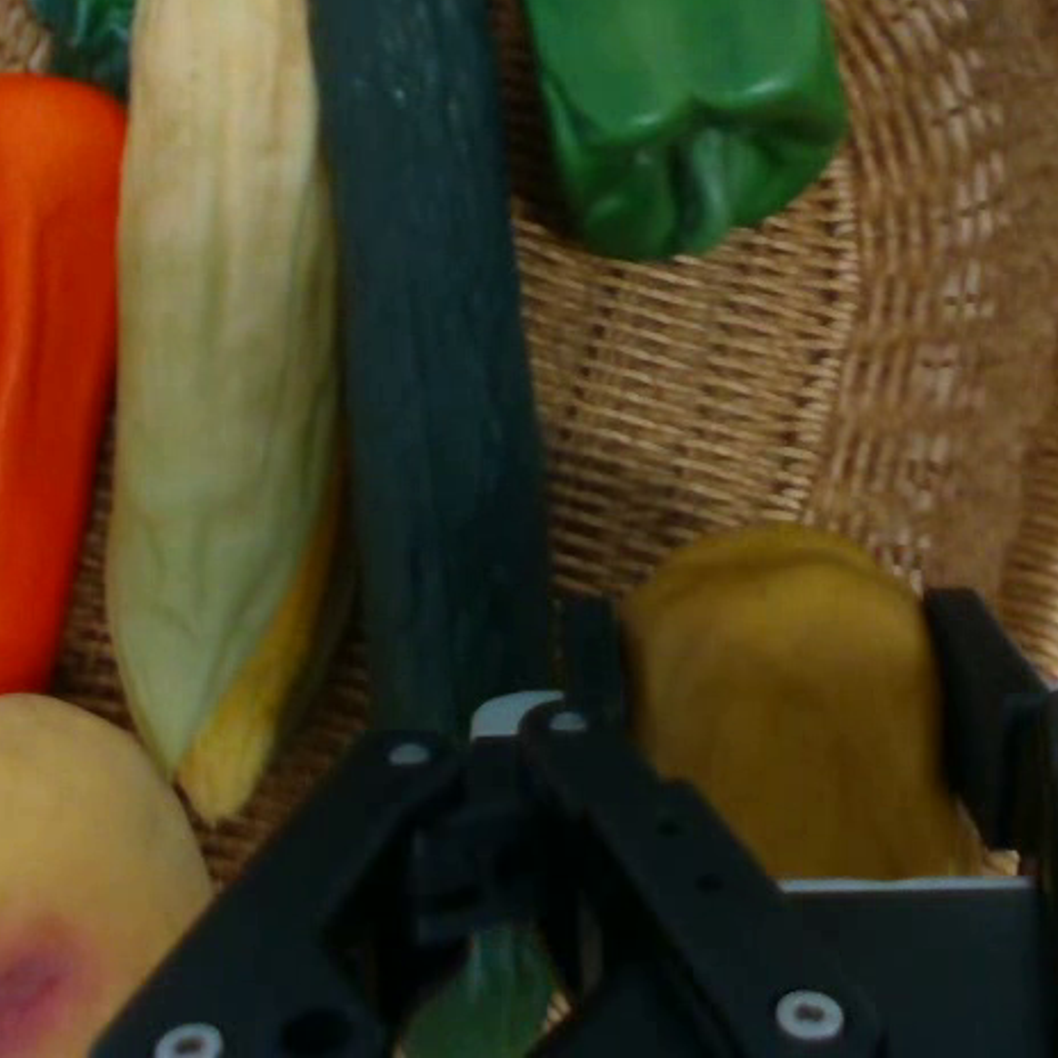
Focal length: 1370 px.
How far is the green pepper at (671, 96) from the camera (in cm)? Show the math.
Real span ≈ 5.8 cm
Edges: (548, 120), (835, 65)
Apparent span = √((835 − 548)² + (120 − 65)²) = 292 px
Distance from the camera = focal length × real span ÷ apparent span = 1370 × 5.8 ÷ 292 = 27.2 cm
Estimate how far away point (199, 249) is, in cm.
26.2
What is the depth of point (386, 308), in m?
0.26
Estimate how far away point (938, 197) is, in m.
0.31
